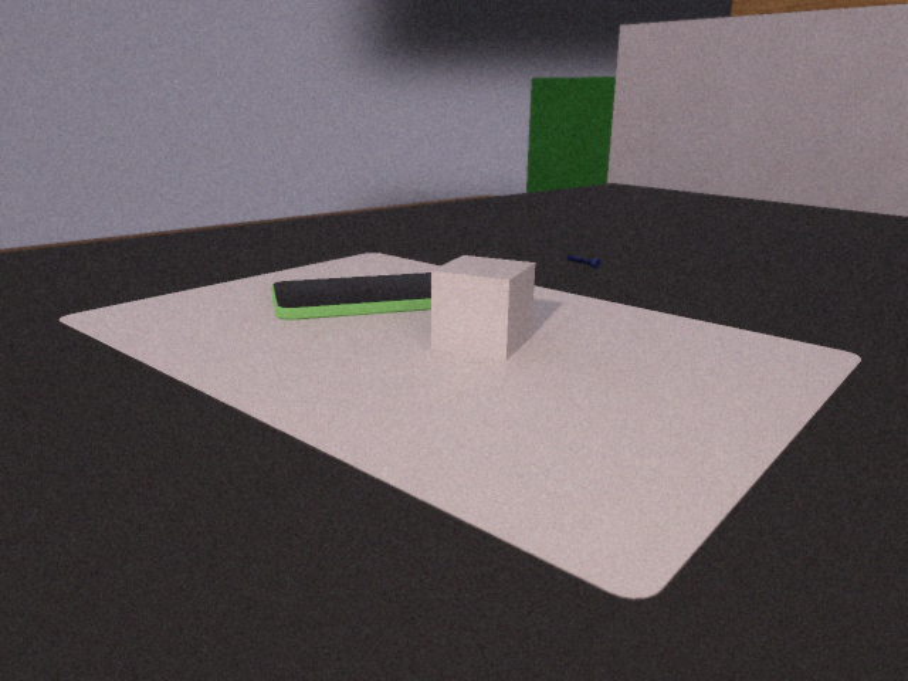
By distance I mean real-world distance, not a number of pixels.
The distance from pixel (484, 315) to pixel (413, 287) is 5.1 inches.
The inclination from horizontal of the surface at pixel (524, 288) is 90°.
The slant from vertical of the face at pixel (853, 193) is 0°.
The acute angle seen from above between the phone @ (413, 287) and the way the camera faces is 73°.
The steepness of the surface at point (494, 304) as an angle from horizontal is 90°.
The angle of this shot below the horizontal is 19°.
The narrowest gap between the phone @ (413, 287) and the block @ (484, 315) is 1.5 inches.
